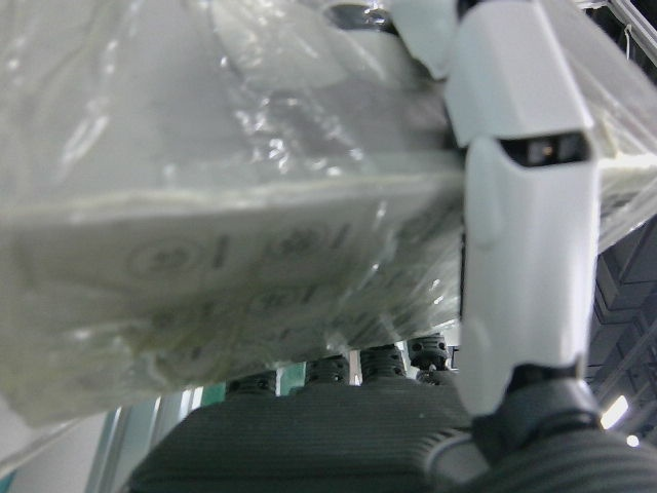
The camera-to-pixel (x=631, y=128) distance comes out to 12.0 cm.
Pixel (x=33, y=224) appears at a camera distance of 7.1 cm.
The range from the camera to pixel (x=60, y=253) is 7.6 cm.
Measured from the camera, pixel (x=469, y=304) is 7.6 cm away.
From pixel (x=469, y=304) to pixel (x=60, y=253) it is 6.6 cm.
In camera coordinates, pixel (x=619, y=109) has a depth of 12.5 cm.
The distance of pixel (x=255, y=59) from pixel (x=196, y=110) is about 2.4 cm.
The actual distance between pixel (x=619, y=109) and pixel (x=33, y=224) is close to 13.7 cm.
